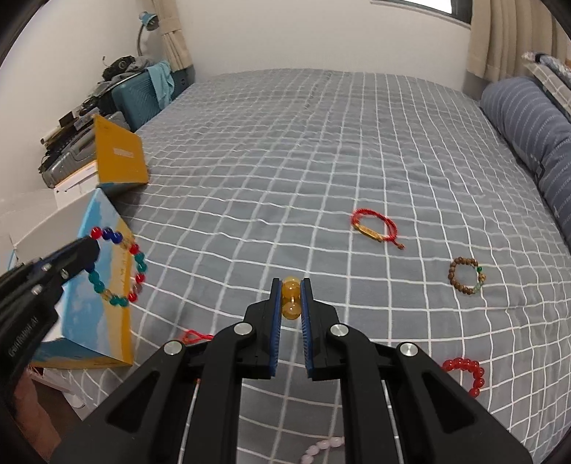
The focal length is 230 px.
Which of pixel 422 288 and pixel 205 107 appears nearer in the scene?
pixel 422 288

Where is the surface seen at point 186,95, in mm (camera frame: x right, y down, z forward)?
(-513, -696, 916)

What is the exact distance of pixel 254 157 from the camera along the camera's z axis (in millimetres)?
473

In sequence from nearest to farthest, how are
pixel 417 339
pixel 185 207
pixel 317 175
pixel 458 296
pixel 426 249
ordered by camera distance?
pixel 417 339, pixel 458 296, pixel 426 249, pixel 185 207, pixel 317 175

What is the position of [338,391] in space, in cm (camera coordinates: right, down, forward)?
(5.1, 15.6, 17.5)

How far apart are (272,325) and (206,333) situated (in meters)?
0.191

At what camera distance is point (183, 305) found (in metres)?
0.252

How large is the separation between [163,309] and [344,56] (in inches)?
44.98

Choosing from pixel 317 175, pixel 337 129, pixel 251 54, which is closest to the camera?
pixel 317 175

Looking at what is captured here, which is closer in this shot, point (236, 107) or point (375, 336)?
point (375, 336)

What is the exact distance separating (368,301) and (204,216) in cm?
27.6

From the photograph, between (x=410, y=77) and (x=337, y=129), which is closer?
(x=337, y=129)

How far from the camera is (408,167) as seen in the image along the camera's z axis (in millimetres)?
410

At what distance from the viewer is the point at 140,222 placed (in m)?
0.362

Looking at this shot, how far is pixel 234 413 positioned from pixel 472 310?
0.300 metres

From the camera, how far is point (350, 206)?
0.341 metres

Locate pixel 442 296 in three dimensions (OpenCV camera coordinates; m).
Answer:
(0.193, 0.081, 0.220)

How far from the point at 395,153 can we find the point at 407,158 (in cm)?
3.0

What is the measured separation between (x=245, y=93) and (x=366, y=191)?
0.735 metres

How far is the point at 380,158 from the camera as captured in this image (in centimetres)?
43.9

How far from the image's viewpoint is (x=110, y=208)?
0.274m

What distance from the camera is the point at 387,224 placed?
0.305 metres

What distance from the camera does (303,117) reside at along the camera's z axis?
607 mm
